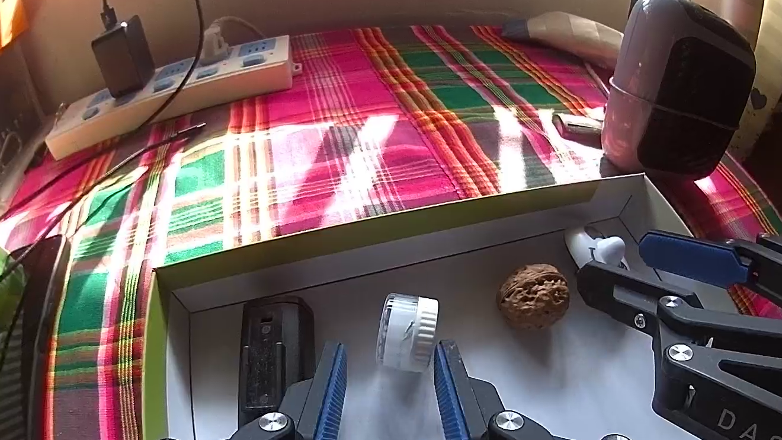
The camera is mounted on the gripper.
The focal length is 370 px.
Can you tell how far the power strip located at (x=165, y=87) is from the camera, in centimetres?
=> Approximately 23.7 cm
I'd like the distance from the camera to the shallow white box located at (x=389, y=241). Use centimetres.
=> Approximately 14.6 cm
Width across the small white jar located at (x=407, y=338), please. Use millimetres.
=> Approximately 19 mm
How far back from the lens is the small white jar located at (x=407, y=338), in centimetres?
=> Approximately 11.7 cm
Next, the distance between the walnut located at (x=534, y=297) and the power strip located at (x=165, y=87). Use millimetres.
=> Approximately 306 mm
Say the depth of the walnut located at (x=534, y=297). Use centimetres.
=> Approximately 13.1 cm
